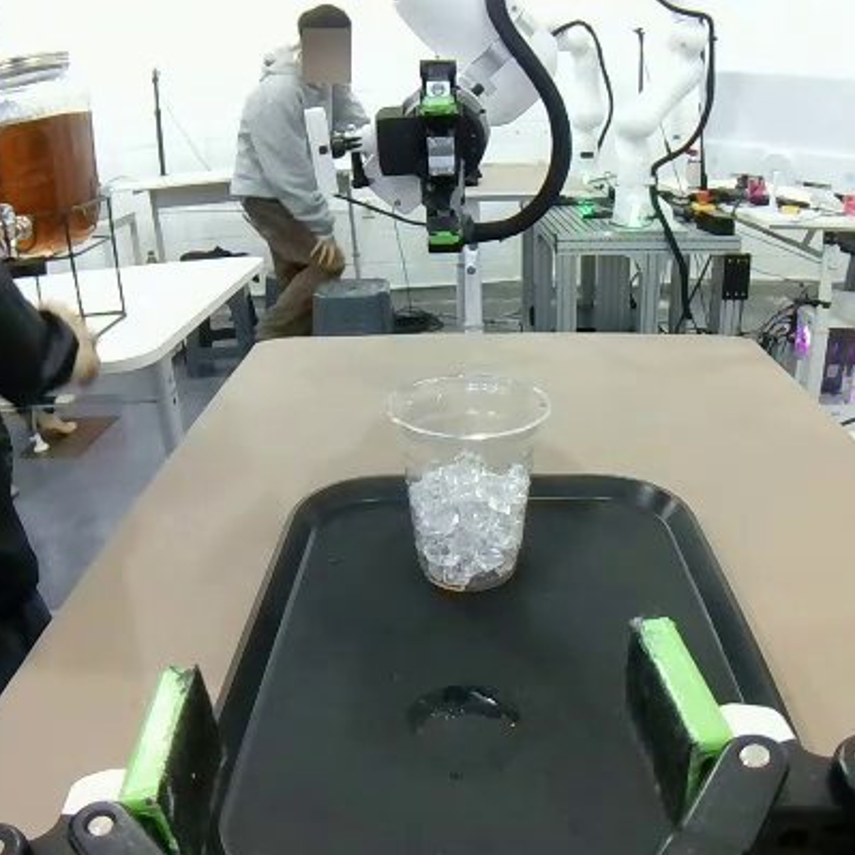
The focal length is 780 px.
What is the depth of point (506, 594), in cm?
44.0
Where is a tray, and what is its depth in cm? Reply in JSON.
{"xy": [436, 755], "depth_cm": 33.0}
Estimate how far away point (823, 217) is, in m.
2.14
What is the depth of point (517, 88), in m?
0.69
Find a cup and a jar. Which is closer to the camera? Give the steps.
Cup: at (461, 534), depth: about 42.0 cm
Jar: at (33, 121), depth: about 82.6 cm
Comparison: 42.0 < 82.6
Closer: cup
